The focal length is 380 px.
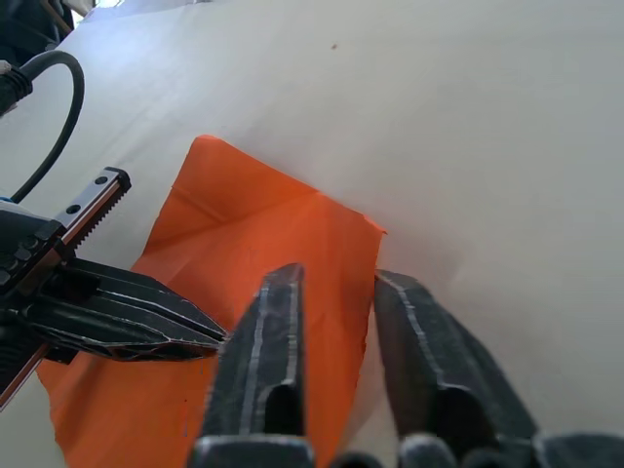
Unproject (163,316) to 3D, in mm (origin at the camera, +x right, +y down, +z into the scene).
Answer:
(-54, 31, 138)

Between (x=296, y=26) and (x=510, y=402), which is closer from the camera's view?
(x=510, y=402)

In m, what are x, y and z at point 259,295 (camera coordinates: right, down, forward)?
(-0.011, 0.013, 0.079)

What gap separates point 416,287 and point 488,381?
0.025 m

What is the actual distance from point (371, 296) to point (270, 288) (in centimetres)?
4.3

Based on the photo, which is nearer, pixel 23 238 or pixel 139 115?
pixel 23 238

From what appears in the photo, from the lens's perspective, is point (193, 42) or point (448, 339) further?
point (193, 42)

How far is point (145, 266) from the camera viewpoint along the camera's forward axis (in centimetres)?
19.5

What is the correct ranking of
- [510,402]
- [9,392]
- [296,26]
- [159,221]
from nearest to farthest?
[510,402], [9,392], [159,221], [296,26]

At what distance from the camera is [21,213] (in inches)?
6.04

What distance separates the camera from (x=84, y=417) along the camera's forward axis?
0.557ft

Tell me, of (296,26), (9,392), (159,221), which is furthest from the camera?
(296,26)

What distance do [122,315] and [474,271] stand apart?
4.92 inches

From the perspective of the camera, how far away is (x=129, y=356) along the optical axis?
13.8 centimetres

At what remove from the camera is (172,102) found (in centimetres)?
31.9

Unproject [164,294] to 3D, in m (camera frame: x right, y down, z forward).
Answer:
(-0.056, 0.024, 0.144)

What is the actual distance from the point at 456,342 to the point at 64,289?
14.8cm

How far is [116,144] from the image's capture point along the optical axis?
1.072 ft

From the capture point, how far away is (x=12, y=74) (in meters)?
0.142

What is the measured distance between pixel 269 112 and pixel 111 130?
0.625ft

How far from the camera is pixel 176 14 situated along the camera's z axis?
435mm

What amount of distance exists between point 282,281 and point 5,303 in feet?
0.370

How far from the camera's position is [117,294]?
144 mm
